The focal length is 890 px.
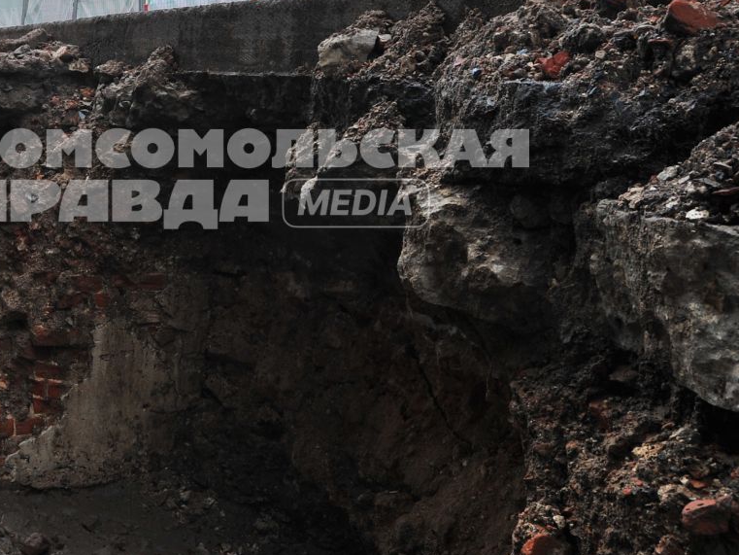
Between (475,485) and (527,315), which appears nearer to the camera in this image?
(527,315)

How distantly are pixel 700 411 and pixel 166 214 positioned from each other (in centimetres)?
319

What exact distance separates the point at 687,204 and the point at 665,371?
0.50 m

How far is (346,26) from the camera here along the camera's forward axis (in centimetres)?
427

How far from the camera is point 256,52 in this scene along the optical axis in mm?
4643

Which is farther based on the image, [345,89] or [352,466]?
[352,466]

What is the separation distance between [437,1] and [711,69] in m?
1.58

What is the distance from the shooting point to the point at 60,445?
5.06m

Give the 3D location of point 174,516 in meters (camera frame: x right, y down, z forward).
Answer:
(-1.10, 1.32, 5.03)

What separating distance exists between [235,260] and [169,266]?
40cm

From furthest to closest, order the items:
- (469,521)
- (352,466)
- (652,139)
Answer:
(352,466) > (469,521) > (652,139)

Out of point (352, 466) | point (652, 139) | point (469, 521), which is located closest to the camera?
point (652, 139)

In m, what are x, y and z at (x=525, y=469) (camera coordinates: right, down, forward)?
(0.44, 0.57, 3.01)

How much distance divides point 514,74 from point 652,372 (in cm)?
102

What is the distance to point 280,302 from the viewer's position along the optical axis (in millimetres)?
4934

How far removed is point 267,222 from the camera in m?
4.72

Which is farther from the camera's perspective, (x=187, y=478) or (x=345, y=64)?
(x=187, y=478)

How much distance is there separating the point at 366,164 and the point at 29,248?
2.39m

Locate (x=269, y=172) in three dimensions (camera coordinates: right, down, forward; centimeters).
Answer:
(-51, -53, 452)

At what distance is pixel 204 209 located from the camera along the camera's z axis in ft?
16.0

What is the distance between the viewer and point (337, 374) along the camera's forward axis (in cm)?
471

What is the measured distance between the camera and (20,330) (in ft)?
16.4

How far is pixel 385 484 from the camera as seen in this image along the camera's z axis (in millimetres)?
4321
